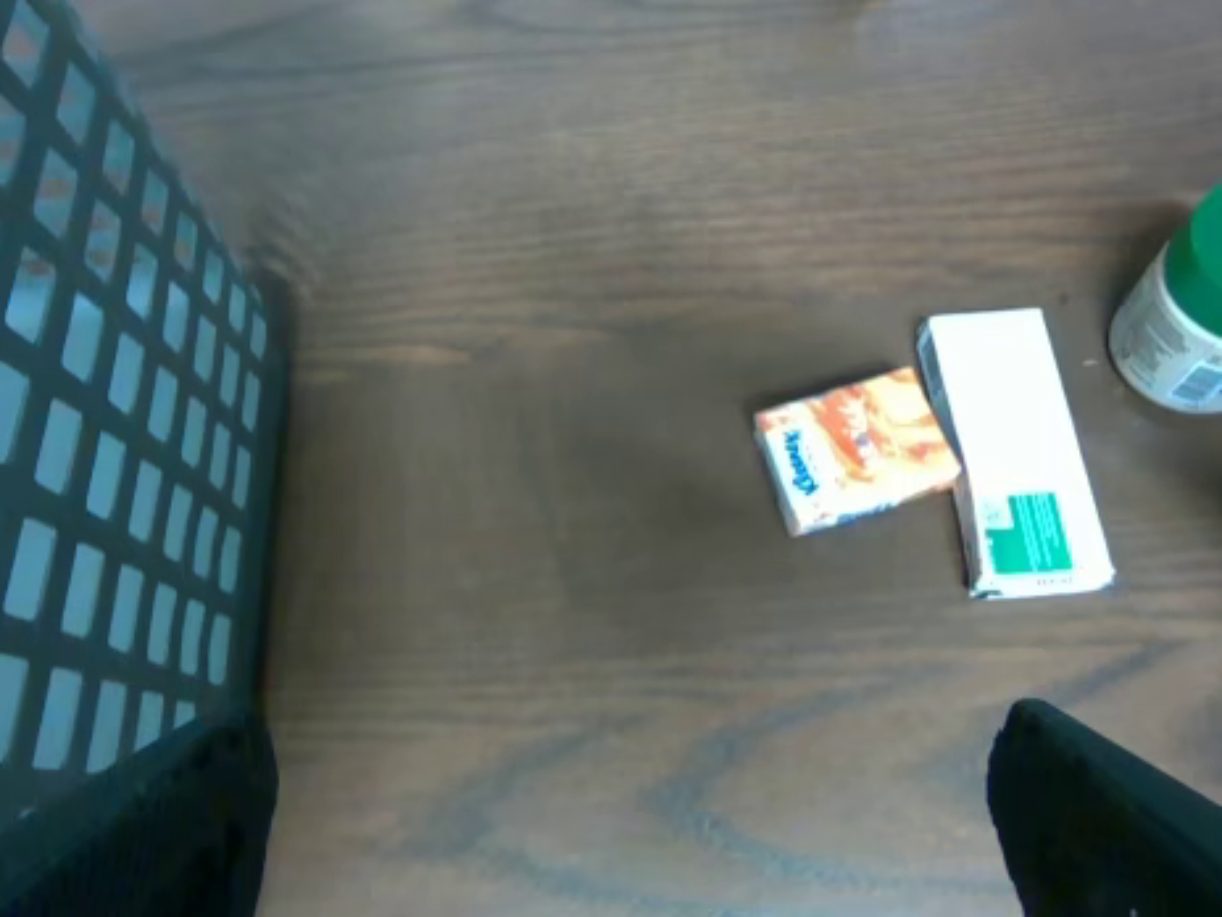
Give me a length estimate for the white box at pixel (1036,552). 0.124 m
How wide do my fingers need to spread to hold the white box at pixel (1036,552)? 0.047 m
